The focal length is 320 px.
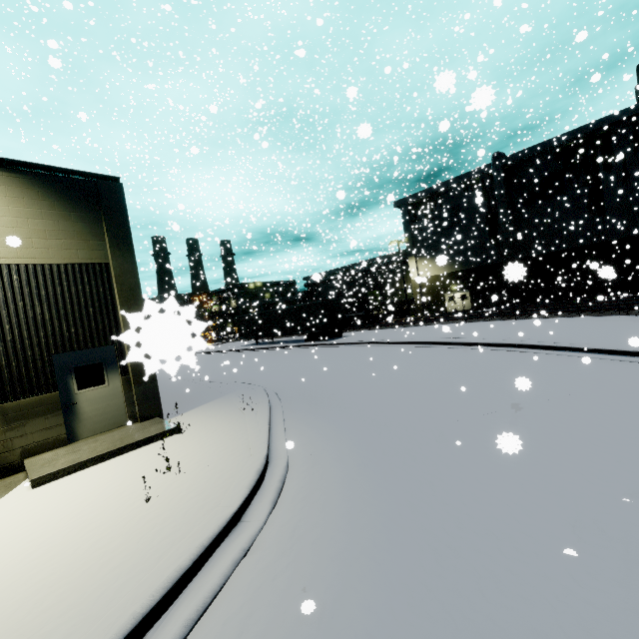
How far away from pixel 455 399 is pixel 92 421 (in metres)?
10.4

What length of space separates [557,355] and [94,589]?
13.9 meters

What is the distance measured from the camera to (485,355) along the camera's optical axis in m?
13.5

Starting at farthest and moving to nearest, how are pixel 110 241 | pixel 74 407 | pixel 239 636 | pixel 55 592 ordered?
1. pixel 110 241
2. pixel 74 407
3. pixel 55 592
4. pixel 239 636

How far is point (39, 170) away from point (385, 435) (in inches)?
451

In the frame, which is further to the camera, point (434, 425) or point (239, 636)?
point (434, 425)

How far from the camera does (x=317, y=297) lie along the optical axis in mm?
70188

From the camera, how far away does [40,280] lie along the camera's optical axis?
862 centimetres

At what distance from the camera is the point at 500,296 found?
1420 inches

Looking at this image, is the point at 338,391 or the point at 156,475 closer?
the point at 156,475

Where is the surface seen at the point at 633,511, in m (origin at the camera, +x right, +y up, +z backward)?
(3.80, -2.33, -3.87)

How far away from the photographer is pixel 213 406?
11180 millimetres

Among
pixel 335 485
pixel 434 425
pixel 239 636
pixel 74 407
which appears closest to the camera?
pixel 239 636

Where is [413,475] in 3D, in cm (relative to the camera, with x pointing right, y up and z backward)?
(159, -264, -540)

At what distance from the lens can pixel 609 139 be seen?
2841 cm

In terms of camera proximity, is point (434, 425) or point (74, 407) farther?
point (74, 407)

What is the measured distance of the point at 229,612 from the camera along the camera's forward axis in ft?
11.1

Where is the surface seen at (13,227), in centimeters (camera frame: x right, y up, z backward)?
(-799, 241, -834)

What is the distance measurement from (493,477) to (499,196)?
119 feet

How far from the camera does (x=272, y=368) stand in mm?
19281

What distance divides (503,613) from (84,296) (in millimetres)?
11158

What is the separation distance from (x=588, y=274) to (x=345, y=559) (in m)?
38.2

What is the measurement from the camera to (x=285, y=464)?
21.0 feet
